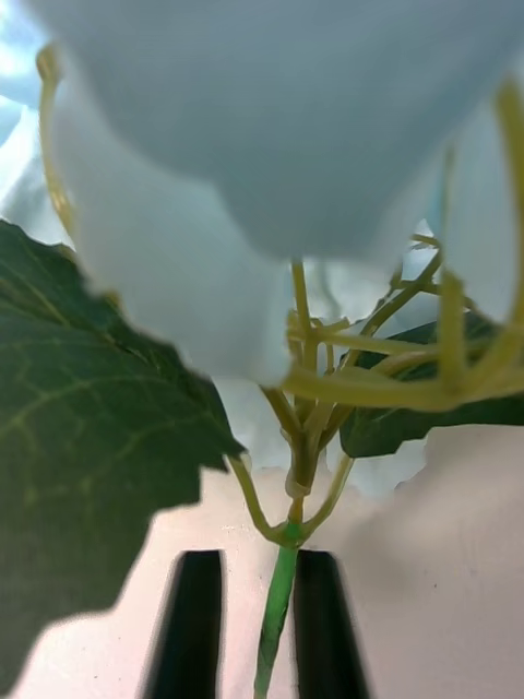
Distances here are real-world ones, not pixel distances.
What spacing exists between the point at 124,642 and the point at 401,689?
0.291 ft

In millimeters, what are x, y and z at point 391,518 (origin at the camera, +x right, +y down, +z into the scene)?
(38, 49, 123)

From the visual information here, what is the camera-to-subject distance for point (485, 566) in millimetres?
119

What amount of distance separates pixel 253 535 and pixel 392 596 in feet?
0.14

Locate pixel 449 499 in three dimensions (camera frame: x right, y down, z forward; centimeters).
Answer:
(5.3, 4.2, 12.0)

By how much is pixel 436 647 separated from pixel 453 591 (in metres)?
0.02

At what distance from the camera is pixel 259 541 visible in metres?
0.13

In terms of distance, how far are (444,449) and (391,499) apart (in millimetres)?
21

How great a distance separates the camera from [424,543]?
0.399 ft

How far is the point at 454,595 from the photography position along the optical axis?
4.76 inches

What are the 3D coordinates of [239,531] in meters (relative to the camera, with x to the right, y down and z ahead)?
(-0.006, 0.057, 0.133)

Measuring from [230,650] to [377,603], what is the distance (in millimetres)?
49

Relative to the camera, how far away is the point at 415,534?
122 millimetres

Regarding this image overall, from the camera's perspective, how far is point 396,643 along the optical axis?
0.12 meters

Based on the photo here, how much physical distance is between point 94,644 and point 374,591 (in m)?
0.10

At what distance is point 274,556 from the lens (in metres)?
0.13

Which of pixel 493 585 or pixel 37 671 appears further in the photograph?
pixel 37 671

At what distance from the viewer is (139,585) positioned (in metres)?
0.14

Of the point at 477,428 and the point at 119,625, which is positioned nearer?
the point at 477,428

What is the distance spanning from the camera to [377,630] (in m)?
0.13
